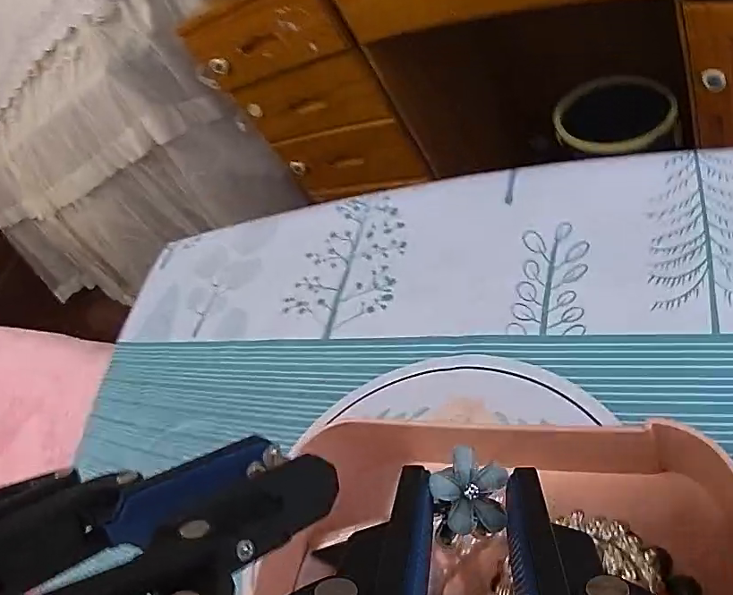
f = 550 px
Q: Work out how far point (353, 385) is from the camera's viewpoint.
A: Maybe 29.0 centimetres.
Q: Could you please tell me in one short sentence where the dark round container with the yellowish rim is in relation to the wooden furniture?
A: It is in the open space beside the stack of drawers.
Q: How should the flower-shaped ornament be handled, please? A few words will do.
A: Gently, without squeezing the petals.
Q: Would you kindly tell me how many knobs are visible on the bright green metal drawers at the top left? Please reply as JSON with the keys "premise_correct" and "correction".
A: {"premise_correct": false, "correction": "The drawers at the top left are brown and look wooden, not bright green metal; three of their knobs are visible."}
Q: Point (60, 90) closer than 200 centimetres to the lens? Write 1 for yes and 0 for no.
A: 1
